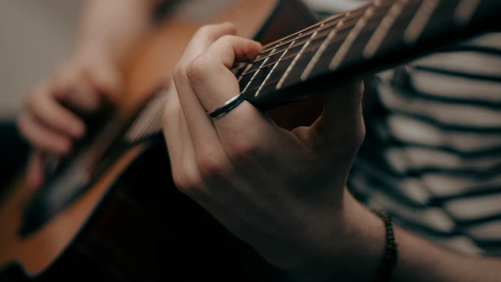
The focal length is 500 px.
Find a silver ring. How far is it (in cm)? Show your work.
Location: (226, 107)
Opposite edges: (210, 117), (244, 96)
Span in pixels = sqrt((244 - 210)^2 + (117 - 96)^2) = 40 px
Real span ≈ 2.2 cm
Depth = focal length * real span / span in pixels = 500 * 2.2 / 40 = 27.5 cm
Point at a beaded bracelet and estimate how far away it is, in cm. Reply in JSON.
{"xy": [389, 250], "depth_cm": 32.9}
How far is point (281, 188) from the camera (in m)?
0.292
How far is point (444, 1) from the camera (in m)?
0.216
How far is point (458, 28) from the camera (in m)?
0.208
